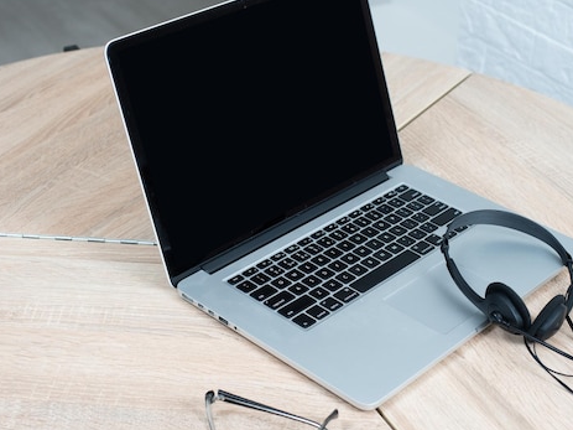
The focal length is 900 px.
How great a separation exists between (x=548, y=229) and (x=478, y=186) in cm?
13

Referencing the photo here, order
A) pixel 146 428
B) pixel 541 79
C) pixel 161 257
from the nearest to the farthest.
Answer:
1. pixel 146 428
2. pixel 161 257
3. pixel 541 79

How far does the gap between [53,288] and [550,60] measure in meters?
1.47

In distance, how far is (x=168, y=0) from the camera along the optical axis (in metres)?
3.47

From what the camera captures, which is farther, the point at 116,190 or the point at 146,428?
the point at 116,190

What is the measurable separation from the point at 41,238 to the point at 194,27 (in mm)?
311

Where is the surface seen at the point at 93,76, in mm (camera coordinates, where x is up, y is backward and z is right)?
(216, -1410, -300)

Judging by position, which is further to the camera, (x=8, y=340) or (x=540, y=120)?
(x=540, y=120)

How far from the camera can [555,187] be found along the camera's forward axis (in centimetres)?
117

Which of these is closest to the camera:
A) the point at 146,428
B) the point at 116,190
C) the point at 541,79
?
the point at 146,428

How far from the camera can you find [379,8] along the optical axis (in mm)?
2716

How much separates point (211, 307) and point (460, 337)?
26 cm

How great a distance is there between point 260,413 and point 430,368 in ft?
0.56

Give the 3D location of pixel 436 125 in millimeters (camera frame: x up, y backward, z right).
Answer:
(130, -1301, 218)

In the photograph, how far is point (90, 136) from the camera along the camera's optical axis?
1274 mm

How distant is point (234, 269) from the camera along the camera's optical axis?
0.99 m

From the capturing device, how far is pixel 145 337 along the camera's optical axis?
3.01 feet

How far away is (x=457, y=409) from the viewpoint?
2.71 ft

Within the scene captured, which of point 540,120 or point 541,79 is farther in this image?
point 541,79

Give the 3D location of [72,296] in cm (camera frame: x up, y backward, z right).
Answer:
(-9, -97, -23)

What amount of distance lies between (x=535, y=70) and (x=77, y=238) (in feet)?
4.62

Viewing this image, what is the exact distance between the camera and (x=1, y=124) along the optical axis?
129 centimetres

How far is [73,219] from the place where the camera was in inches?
43.5
